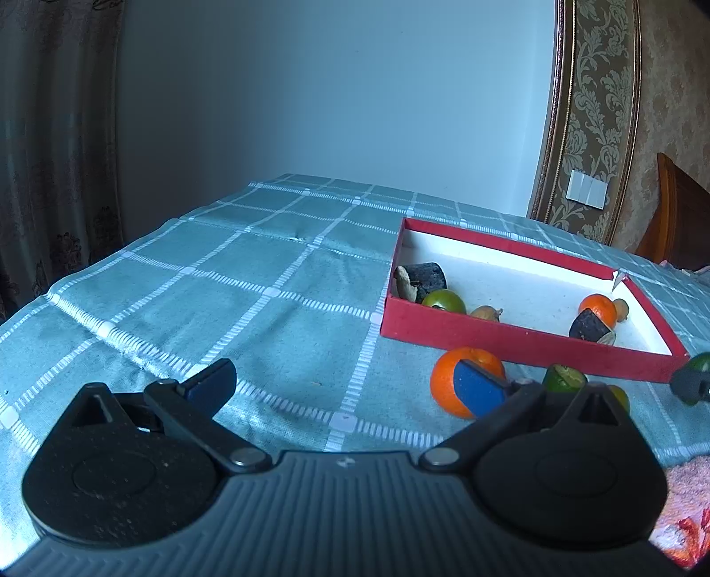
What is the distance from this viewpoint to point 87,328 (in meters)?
0.192

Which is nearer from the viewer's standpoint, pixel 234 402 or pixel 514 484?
pixel 514 484

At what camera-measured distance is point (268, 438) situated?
5.93 inches

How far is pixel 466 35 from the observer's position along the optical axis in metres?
0.667

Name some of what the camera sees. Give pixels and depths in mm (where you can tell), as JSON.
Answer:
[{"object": "teal checked cloth", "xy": [266, 289], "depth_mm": 276}, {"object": "loose orange", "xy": [448, 382]}]

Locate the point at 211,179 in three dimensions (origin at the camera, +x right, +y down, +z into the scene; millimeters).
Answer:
(-374, -289, 844)

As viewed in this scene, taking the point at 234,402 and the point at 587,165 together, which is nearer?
the point at 234,402

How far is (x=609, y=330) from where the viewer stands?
207 mm

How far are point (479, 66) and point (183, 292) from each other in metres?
0.902

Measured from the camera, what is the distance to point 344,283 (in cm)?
30.1

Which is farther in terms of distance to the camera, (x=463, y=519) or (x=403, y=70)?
(x=403, y=70)

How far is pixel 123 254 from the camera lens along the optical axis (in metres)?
0.303

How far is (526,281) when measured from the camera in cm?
34.0

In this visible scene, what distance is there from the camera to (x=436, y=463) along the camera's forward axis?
0.191 feet

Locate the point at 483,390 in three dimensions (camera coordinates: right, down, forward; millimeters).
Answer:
(53, 41, 114)

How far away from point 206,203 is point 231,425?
2.791ft

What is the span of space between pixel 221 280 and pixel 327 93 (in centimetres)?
68.4

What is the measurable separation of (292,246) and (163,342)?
0.614 ft
